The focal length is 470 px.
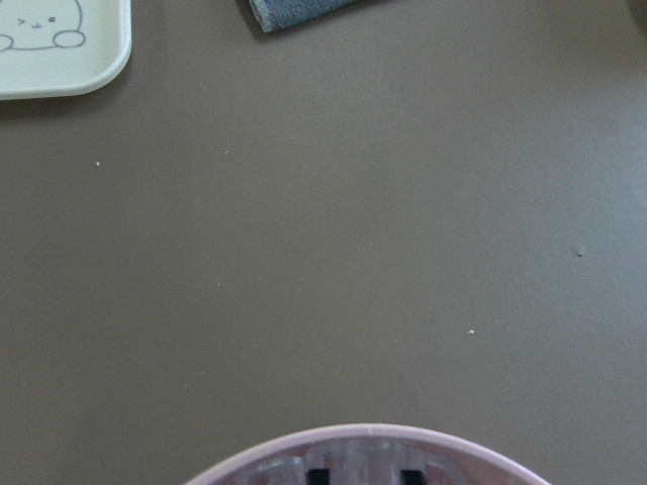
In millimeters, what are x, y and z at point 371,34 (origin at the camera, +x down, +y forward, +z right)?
(-130, 295, 29)

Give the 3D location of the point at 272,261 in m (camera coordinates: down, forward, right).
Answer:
(0.011, 0.256, -0.029)

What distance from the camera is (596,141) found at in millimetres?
289

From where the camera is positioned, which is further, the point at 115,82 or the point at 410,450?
the point at 115,82

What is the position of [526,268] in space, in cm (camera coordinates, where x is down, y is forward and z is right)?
(1.5, 26.6, 11.5)

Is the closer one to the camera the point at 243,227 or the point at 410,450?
the point at 410,450

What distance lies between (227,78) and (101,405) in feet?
0.64

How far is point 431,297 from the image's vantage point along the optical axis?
0.26m

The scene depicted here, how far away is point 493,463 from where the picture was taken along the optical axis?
14.8 cm

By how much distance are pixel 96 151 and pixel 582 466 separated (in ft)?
1.03

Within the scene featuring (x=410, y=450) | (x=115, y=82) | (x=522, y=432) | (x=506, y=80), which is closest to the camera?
(x=410, y=450)

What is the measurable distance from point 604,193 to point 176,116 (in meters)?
0.26

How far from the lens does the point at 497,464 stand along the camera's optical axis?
0.485 ft

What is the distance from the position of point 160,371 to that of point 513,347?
187 millimetres

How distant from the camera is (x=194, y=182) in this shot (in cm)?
26.3

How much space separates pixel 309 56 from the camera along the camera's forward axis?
11.34 inches

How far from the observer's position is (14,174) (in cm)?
25.7

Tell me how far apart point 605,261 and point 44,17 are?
0.36 m

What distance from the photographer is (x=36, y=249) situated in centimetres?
24.8

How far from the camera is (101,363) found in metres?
0.24

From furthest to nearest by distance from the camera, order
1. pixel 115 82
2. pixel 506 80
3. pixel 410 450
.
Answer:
1. pixel 506 80
2. pixel 115 82
3. pixel 410 450

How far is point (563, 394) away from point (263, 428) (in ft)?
0.53
